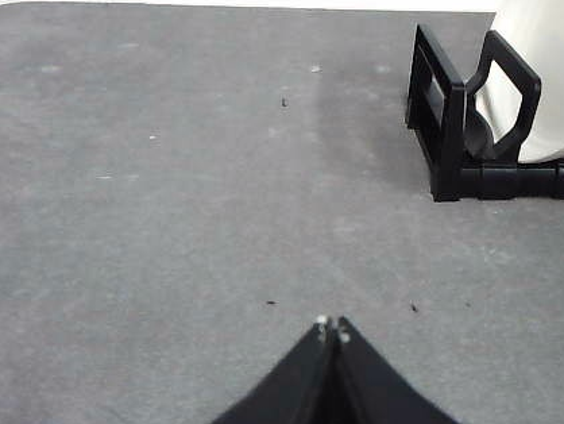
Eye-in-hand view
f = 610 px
Operator: is the rack @ column 452, row 119 closer than 540 millimetres to the camera
Answer in JSON.
Robot: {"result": true}
Operator: is pixel column 379, row 110 closer than 730 millimetres to the camera
Answer in JSON.
Robot: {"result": true}
Operator: is pixel column 424, row 41 closer than 300 millimetres to the camera
Answer in JSON.
Robot: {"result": false}
Operator: is pixel column 343, row 222 closer than 800 millimetres to the camera
Answer in JSON.
Robot: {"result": true}
Operator: is pixel column 236, row 65 closer than 500 millimetres to the camera
Answer in JSON.
Robot: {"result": false}
Operator: is pixel column 23, row 227 closer than 210 millimetres to the camera
Answer in JSON.
Robot: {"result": false}
